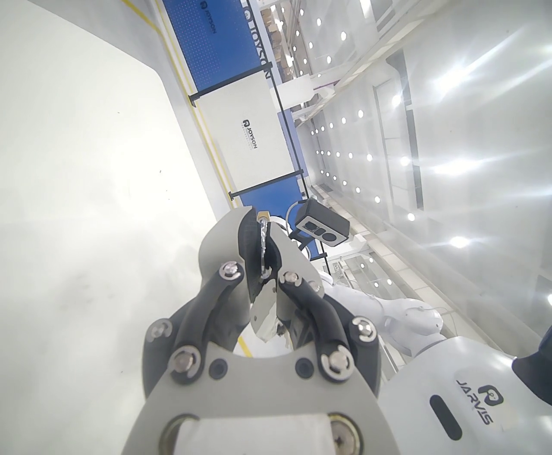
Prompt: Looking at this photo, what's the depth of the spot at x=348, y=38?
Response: Approximately 534.0 centimetres.

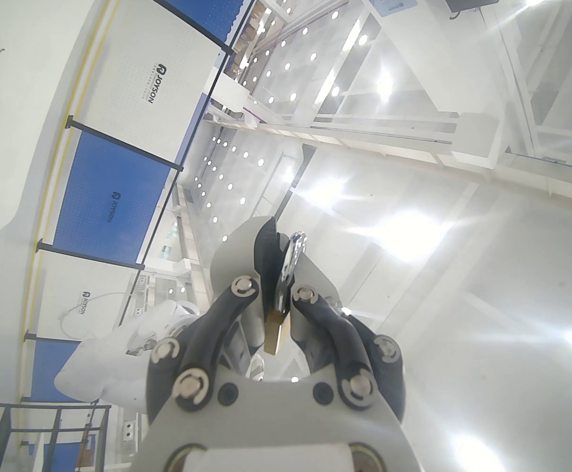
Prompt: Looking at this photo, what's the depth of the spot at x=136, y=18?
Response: Approximately 200.4 centimetres.

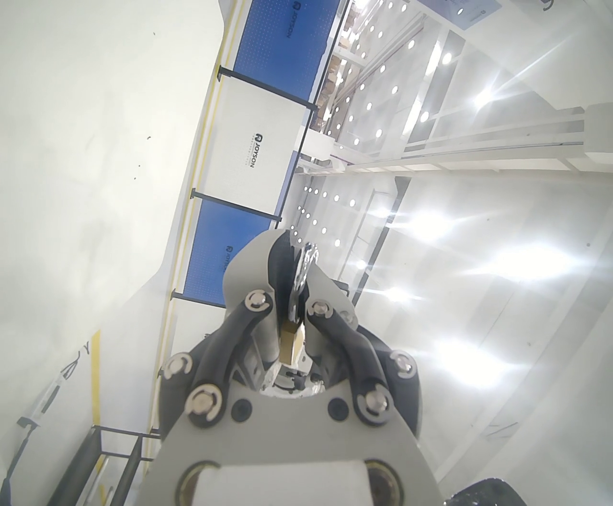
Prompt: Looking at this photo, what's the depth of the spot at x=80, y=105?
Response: Approximately 19.1 centimetres.

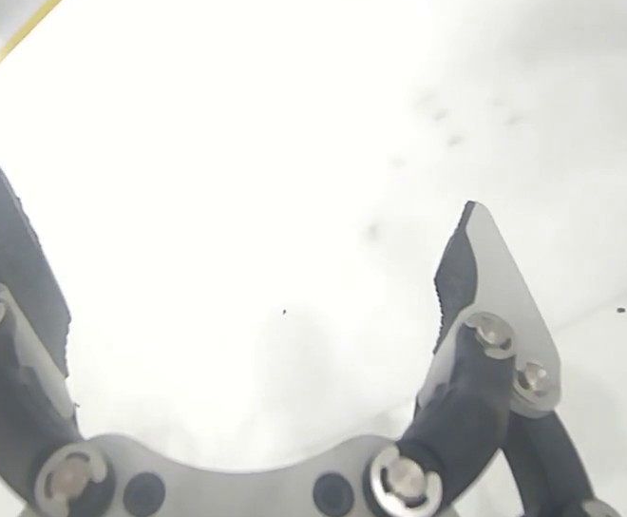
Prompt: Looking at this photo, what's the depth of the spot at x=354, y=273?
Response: Approximately 23.9 centimetres.

